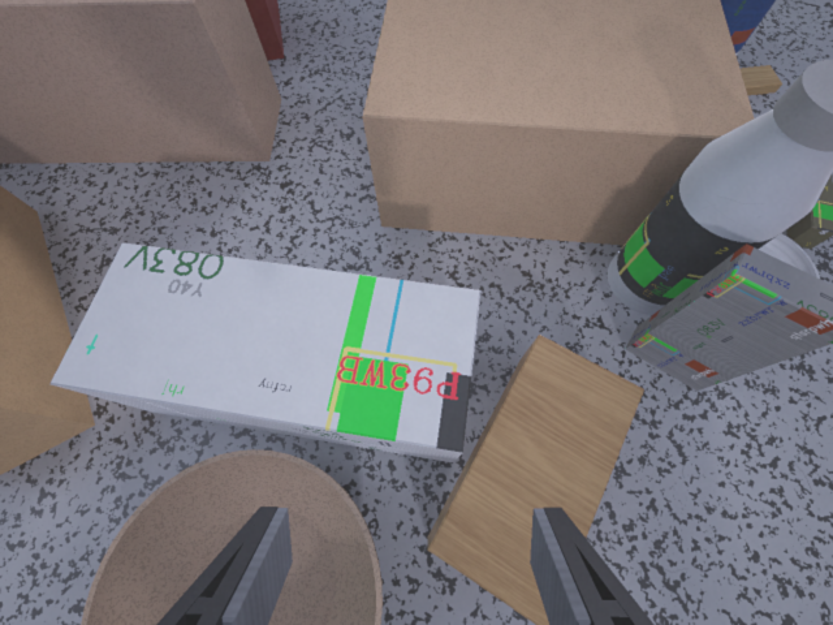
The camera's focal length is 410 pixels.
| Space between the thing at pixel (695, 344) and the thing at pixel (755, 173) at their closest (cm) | 1 |
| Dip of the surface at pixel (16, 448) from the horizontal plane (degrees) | 90 |
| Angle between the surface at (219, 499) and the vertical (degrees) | 44 |
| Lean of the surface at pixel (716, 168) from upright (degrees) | 22 |
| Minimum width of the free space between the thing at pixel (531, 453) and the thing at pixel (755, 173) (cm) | 7 |
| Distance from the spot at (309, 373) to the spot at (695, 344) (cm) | 19 |
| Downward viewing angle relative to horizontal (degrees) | 67 |
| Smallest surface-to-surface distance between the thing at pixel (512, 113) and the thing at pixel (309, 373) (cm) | 8 |
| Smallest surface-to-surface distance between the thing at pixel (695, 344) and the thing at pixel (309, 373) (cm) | 10 |
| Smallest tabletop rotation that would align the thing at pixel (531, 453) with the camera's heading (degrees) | 34 |
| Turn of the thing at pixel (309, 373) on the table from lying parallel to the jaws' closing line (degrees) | 9 |
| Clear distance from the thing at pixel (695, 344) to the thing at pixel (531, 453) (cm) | 4 |
